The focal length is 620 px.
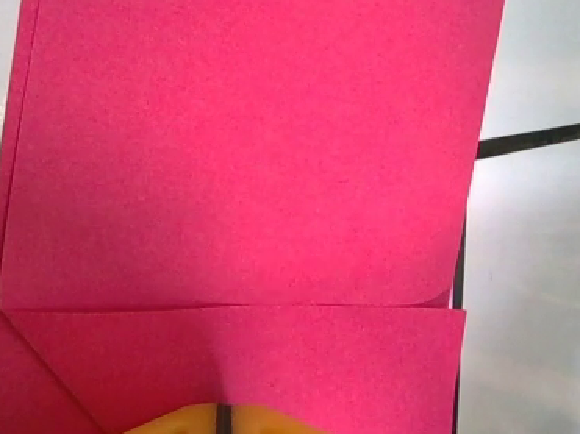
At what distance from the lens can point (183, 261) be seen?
8.6 centimetres

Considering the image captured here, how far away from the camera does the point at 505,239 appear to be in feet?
0.489

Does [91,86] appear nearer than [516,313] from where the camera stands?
Yes

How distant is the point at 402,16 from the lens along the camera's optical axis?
111 mm

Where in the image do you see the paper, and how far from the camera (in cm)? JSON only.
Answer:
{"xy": [249, 113], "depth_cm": 9.0}

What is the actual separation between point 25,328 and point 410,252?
0.075 m

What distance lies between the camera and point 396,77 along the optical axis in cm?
11.2

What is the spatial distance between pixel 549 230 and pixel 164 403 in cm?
11.4

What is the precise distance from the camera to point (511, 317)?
0.157 meters

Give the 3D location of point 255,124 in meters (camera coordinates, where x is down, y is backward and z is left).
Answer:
(-0.014, -0.092, 0.005)

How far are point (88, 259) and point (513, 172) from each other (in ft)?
0.343

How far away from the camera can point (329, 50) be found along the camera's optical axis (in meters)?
0.100

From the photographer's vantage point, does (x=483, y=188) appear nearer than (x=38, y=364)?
No

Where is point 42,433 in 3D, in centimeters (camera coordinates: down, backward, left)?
(2.8, -7.6, 3.1)

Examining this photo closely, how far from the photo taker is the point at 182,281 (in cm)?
8.7

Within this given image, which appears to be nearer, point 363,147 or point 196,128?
point 196,128

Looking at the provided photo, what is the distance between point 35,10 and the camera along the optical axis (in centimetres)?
6.7

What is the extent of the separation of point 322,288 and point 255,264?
1.6 centimetres
